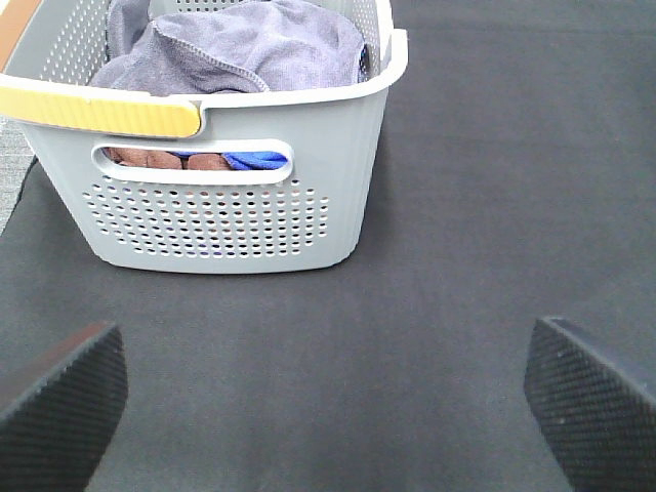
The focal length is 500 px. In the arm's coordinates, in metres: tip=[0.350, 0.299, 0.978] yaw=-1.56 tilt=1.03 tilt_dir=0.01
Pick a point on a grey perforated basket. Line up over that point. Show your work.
Grey perforated basket: at (235, 205)
Where the gripper would land: below the picture
Error right in the picture ~ -0.057 m
Error up in the picture ~ 0.175 m
Picture right, in the arm's axes = (cos(yaw), sin(yaw)) = (cos(-1.56), sin(-1.56)) = (0.011, -1.000)
Picture up, in the arm's axes = (-sin(yaw), cos(yaw)) = (1.000, 0.011)
Move = error right * picture right + error up * picture up = -0.057 * (0.011, -1.000) + 0.175 * (1.000, 0.011) = (0.174, 0.059) m
Target = tip + move = (0.350, 0.299) + (0.174, 0.059) = (0.524, 0.358) m
Distance to move = sqrt(0.174**2 + 0.059**2) = 0.184 m
Already lined up (within 0.02 m)? 0.184 >= 0.02, so no
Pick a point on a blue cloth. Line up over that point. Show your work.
Blue cloth: at (254, 160)
Where the gripper would land: below the picture
Error right in the picture ~ -0.051 m
Error up in the picture ~ 0.243 m
Picture right, in the arm's axes = (cos(yaw), sin(yaw)) = (cos(-1.56), sin(-1.56)) = (0.011, -1.000)
Picture up, in the arm's axes = (-sin(yaw), cos(yaw)) = (1.000, 0.011)
Move = error right * picture right + error up * picture up = -0.051 * (0.011, -1.000) + 0.243 * (1.000, 0.011) = (0.242, 0.054) m
Target = tip + move = (0.350, 0.299) + (0.242, 0.054) = (0.592, 0.353) m
Distance to move = sqrt(0.242**2 + 0.054**2) = 0.248 m
Already lined up (within 0.02 m)? 0.248 >= 0.02, so no
